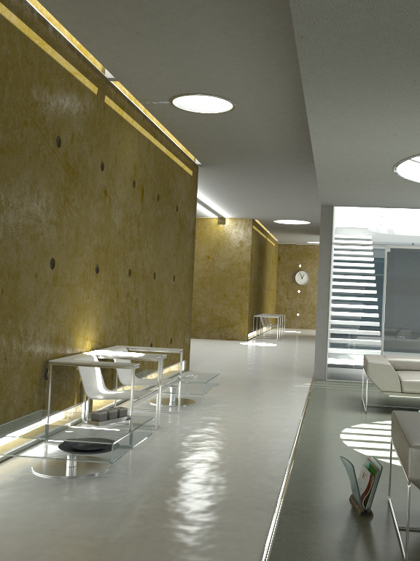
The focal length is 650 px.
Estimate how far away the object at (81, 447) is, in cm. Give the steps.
Opposite edges: (58, 447), (111, 449)
Real size ≈ 35.7 cm
Size in the image = √((111 - 58)² + (449 - 447)²) = 53 px
Distance = focal length × real size / size in the image = 650 × 35.7 / 53 = 437.8 cm
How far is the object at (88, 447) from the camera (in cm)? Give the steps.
Opposite edges: (71, 446), (110, 448)
Real size ≈ 26.5 cm
Size in the image = √((110 - 71)² + (448 - 446)²) = 39 px
Distance = focal length × real size / size in the image = 650 × 26.5 / 39 = 441.7 cm
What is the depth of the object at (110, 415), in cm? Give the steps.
Opposite edges: (88, 419), (127, 412)
Real size ≈ 28.9 cm
Size in the image = √((127 - 88)² + (419 - 412)²) = 40 px
Distance = focal length × real size / size in the image = 650 × 28.9 / 40 = 469.6 cm
